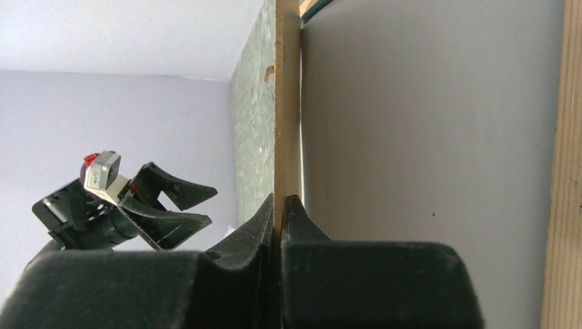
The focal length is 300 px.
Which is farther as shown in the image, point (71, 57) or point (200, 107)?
point (200, 107)

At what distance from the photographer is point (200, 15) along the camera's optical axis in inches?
23.73

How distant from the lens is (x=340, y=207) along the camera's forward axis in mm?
329

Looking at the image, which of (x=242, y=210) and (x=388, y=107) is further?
(x=242, y=210)

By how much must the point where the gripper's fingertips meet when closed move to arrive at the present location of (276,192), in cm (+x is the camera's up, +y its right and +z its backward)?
(0.7, -0.2, 3.1)

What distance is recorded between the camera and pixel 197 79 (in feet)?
3.11

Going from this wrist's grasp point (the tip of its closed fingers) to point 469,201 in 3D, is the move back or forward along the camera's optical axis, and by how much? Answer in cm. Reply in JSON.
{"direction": "forward", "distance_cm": 3.3}

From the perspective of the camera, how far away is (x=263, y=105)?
60.5 centimetres

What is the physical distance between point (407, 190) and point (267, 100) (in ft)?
1.31

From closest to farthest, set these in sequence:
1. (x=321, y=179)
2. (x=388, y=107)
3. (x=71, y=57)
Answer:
(x=388, y=107) < (x=321, y=179) < (x=71, y=57)

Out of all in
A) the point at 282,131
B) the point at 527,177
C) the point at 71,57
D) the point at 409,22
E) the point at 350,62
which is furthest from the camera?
the point at 71,57

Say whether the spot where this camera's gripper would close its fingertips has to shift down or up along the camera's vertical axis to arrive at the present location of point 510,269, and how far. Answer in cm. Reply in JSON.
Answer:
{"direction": "down", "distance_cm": 3.9}

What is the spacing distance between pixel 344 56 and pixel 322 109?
7.2cm

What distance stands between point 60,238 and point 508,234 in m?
0.53

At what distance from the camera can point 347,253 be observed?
0.111 feet

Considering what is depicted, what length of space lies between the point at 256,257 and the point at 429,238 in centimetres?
17.9

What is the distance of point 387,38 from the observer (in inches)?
9.61

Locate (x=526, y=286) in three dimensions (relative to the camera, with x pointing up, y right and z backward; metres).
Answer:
(-0.064, 0.120, -0.153)

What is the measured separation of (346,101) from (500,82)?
0.521 ft

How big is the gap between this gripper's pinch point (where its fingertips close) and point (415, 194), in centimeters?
12.1

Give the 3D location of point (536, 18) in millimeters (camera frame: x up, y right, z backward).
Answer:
(70, 116, -143)

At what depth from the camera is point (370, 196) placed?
0.908ft

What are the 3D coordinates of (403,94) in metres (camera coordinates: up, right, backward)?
(0.053, 0.083, -0.230)

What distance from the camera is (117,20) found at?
1.968ft

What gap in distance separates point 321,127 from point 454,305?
0.34 meters

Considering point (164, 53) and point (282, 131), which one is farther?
point (164, 53)

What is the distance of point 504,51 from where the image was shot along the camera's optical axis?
6.19 inches
